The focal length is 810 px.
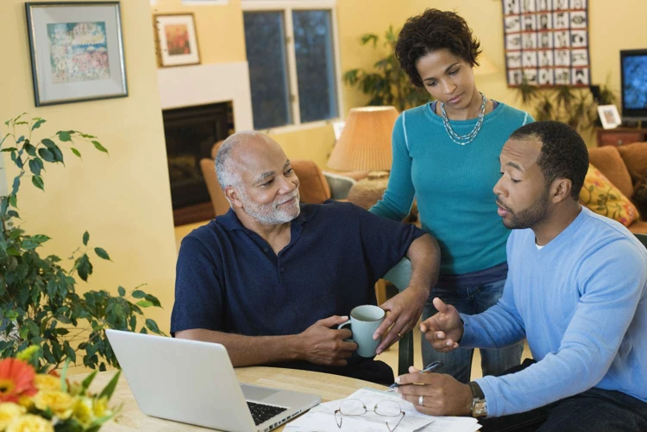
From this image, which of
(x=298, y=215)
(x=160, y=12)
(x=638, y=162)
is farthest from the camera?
(x=160, y=12)

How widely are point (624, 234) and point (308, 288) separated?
786 mm

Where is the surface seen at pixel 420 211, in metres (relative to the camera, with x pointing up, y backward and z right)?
(0.01, -2.35, 0.28)

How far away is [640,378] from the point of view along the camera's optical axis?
1.66 metres

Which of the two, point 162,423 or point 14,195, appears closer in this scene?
point 162,423

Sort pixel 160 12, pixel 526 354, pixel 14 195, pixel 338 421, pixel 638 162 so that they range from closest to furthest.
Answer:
pixel 338 421
pixel 14 195
pixel 526 354
pixel 638 162
pixel 160 12

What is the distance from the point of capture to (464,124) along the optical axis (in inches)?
86.5

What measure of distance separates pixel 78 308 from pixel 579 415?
1634mm

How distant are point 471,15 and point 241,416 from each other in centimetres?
738

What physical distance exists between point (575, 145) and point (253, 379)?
85 centimetres

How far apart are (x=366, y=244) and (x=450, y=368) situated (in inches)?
17.2

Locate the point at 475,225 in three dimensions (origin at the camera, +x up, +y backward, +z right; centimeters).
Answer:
(-3, -222, 41)

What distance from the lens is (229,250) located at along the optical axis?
2.06 metres

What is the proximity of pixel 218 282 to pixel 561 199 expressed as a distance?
33.2 inches

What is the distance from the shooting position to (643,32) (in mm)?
7156

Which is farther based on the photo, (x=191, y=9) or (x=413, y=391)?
(x=191, y=9)

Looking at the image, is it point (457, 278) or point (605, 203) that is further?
point (605, 203)

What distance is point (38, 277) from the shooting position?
2.54 meters

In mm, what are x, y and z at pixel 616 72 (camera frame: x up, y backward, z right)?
(1298, -7363, 2647)

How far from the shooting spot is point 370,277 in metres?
2.22

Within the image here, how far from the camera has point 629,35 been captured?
7.23m

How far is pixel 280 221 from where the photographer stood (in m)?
2.07

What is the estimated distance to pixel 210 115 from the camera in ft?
24.3
